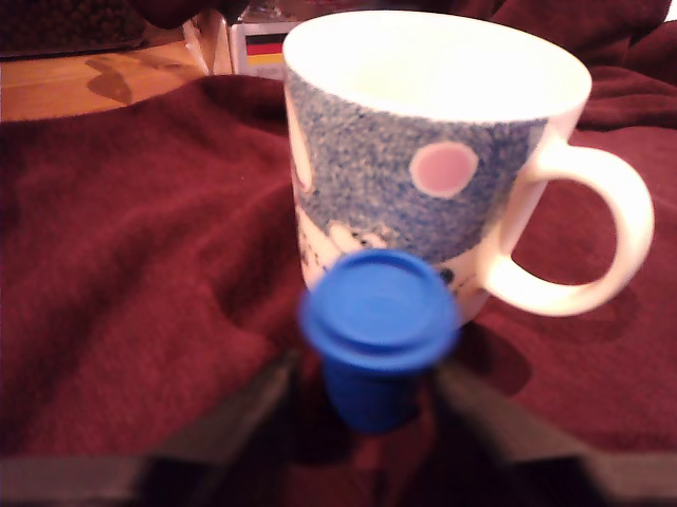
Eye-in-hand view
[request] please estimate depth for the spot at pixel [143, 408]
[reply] 0.126 meters
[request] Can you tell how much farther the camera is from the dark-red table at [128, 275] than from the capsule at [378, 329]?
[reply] 0.056 meters
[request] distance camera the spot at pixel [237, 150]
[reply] 0.236 meters
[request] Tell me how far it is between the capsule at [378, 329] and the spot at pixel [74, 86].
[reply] 0.283 meters
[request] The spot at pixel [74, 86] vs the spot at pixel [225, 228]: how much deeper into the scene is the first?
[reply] 0.111 meters
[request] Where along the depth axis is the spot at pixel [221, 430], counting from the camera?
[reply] 0.085 meters
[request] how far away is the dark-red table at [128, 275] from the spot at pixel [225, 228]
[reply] 0.039 meters
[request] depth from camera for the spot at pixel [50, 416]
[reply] 0.122 meters
